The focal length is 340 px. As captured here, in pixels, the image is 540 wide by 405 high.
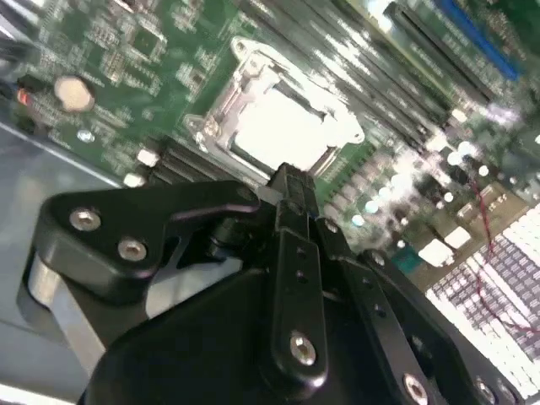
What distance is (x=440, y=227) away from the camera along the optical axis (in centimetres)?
25.4

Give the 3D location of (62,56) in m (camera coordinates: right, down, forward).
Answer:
(-0.121, -0.084, 0.194)

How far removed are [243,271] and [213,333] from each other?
0.95 inches

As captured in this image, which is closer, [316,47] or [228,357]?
[228,357]

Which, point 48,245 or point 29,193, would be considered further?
point 29,193

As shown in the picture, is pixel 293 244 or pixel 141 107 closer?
pixel 293 244

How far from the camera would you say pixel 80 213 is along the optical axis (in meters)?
0.07

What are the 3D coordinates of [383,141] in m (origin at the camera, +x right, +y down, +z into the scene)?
(0.080, -0.041, 0.233)

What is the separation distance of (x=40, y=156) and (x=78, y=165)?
0.02 meters

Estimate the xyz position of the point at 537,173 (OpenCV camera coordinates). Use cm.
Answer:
(18.5, -1.8, 22.7)

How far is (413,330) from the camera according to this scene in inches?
3.93

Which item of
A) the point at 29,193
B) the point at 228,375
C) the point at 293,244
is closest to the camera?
the point at 228,375

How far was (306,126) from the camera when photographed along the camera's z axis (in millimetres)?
217

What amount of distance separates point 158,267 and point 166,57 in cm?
16.4

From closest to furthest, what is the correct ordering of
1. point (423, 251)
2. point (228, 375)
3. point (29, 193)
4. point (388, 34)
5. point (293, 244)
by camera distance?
point (228, 375)
point (293, 244)
point (388, 34)
point (29, 193)
point (423, 251)

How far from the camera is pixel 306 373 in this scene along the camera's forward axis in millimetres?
60

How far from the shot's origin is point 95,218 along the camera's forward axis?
0.07 metres

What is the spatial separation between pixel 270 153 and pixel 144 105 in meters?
0.09

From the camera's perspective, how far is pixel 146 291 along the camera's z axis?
0.242 ft

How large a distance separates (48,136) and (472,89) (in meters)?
0.28

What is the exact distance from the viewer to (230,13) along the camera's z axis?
188 millimetres

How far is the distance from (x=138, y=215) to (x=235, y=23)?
5.96 inches

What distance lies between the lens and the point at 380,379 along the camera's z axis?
0.07m
